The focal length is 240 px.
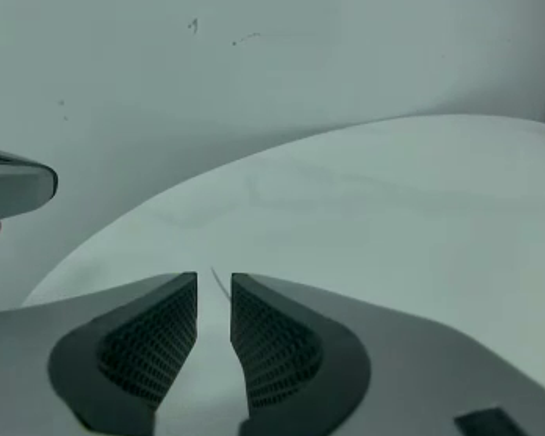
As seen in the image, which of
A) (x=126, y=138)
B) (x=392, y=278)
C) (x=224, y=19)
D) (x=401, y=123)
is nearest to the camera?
(x=392, y=278)

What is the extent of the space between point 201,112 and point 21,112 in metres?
0.328

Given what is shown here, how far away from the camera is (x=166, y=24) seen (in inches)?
9.43

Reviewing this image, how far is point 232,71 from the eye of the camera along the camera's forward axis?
0.317 m

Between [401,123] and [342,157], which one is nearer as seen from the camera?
[342,157]

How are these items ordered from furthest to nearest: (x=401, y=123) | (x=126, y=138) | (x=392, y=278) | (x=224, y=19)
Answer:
(x=401, y=123)
(x=126, y=138)
(x=224, y=19)
(x=392, y=278)

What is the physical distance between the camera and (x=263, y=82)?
0.345 m

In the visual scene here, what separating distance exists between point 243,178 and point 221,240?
116 millimetres

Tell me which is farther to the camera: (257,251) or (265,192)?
(265,192)

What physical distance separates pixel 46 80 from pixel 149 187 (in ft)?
0.874

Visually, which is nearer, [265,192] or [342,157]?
[265,192]

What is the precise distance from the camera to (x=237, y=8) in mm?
257

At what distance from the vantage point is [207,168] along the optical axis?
1.365ft

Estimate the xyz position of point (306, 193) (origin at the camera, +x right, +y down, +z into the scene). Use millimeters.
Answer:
(43, -30, 310)

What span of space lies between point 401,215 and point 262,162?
205 mm

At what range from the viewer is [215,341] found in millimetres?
182

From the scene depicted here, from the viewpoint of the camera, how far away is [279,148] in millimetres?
397

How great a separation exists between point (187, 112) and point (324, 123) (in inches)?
10.04

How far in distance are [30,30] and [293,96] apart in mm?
454

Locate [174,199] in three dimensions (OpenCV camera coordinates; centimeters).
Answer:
(-13.2, -2.1, 30.6)

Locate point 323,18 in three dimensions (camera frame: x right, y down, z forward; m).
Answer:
(0.100, -0.306, 0.301)

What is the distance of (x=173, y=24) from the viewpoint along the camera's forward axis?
24.3cm

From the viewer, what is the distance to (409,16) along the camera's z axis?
0.335 meters
